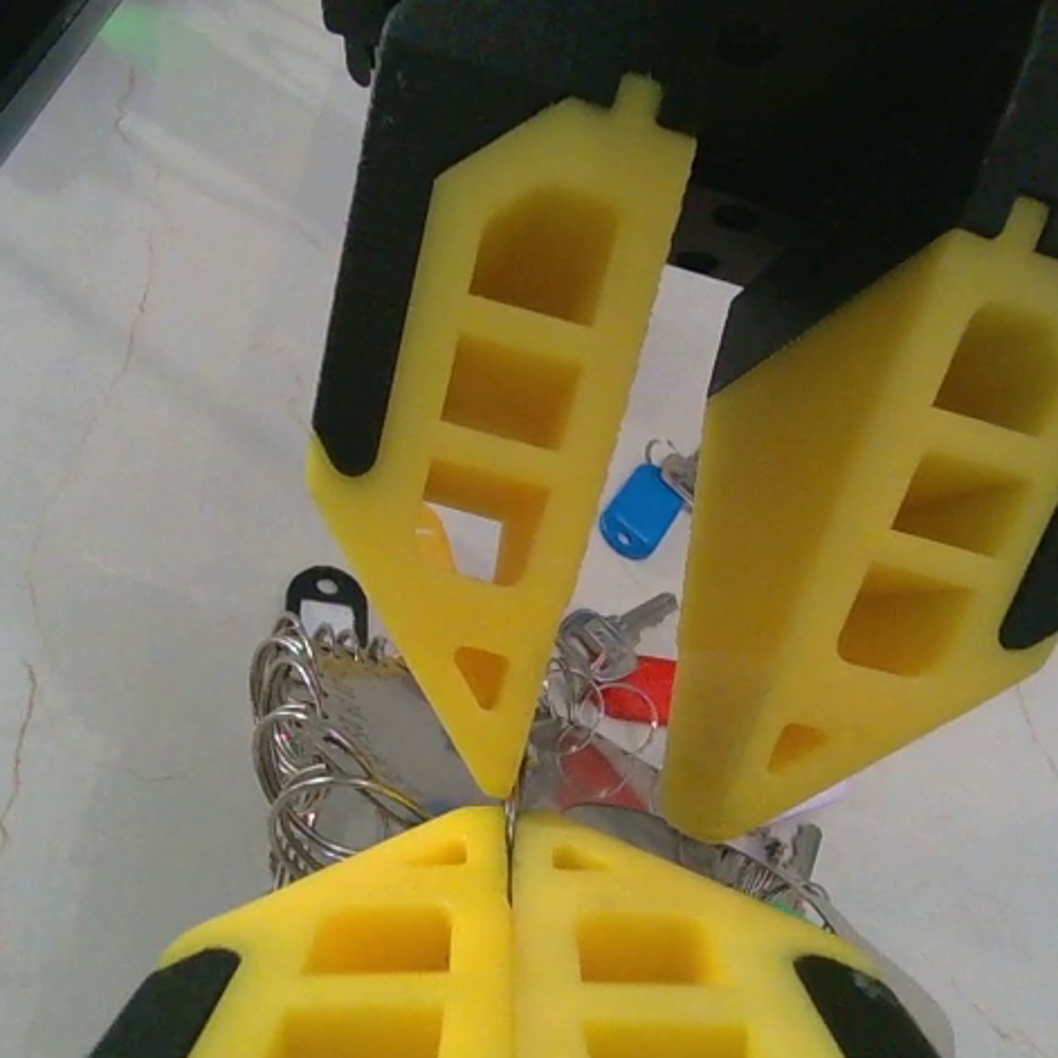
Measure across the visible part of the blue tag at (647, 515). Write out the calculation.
Actual size ≈ 2.2 cm
Endpoints: (615, 494), (667, 529)
Size in pixels = sqrt((667 - 615)^2 + (529 - 494)^2) = 63 px
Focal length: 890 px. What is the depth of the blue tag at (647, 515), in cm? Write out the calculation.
Distance from the camera = focal length * actual size / size in pixels = 890 * 2.2 / 63 = 31.1 cm
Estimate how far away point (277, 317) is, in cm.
28.7
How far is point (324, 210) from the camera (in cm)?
32.8
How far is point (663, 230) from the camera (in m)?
0.07
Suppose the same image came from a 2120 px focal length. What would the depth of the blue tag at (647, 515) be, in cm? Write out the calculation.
Distance from the camera = focal length * actual size / size in pixels = 2120 * 2.2 / 63 = 74.0 cm
